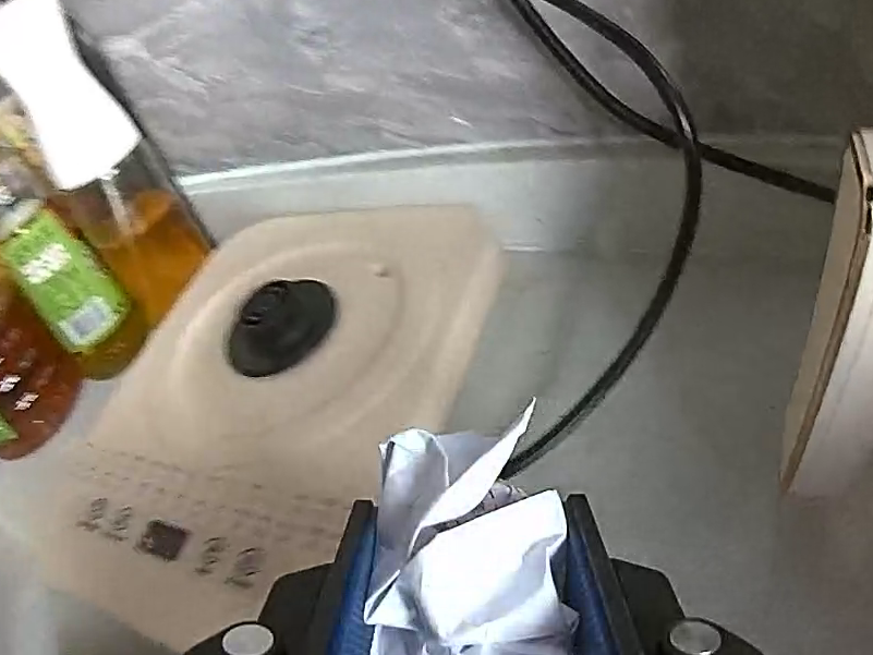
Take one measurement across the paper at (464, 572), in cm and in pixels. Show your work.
True span ≈ 2.8 cm
Edges: (372, 576), (556, 569)
Span in the image = √((556 − 372)² + (576 − 569)²) = 184 px
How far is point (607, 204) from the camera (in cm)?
28.9
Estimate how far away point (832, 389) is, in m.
0.14
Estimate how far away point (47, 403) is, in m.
0.33
